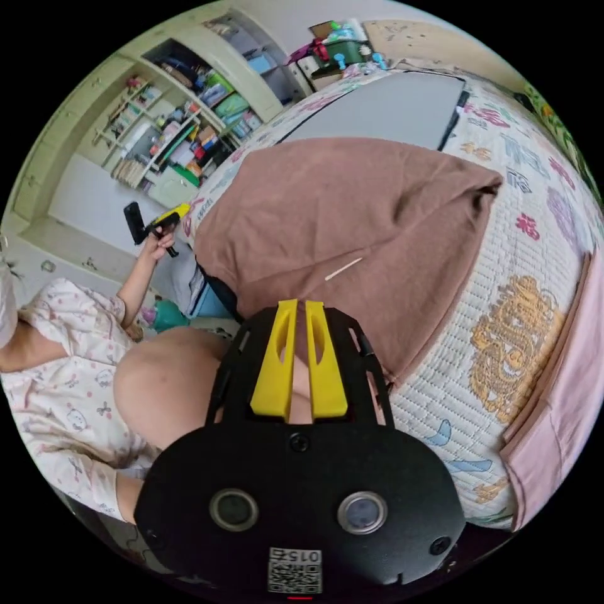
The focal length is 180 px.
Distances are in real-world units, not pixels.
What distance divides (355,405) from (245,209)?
1.351 feet

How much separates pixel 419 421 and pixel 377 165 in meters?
0.36

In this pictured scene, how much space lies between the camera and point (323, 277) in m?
0.22

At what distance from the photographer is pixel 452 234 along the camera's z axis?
0.558 ft

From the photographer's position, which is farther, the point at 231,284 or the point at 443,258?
the point at 231,284

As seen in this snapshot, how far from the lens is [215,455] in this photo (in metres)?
0.04

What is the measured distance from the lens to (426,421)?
0.493ft

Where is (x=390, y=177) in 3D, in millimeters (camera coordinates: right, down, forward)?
(130, -197, 209)

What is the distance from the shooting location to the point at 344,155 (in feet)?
0.85

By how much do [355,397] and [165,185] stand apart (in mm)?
2721

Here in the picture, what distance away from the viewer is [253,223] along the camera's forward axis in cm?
32.3

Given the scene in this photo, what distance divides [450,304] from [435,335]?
39 millimetres

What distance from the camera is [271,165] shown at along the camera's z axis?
36.1 centimetres

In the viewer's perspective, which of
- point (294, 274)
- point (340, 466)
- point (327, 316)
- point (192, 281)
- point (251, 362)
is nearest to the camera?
point (340, 466)

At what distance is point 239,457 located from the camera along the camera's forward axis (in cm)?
4.0

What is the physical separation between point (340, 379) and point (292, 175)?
393mm

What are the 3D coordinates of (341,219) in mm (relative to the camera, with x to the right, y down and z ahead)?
(53, -123, 229)

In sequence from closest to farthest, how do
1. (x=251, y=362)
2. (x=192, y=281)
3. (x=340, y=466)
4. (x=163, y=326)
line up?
(x=340, y=466), (x=251, y=362), (x=192, y=281), (x=163, y=326)

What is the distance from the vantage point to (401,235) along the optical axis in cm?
19.5

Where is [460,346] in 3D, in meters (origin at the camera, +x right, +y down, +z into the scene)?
(0.174, 0.042, 0.151)

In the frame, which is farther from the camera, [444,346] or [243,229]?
[243,229]

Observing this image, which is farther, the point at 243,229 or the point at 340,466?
the point at 243,229

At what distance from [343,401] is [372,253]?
186 mm
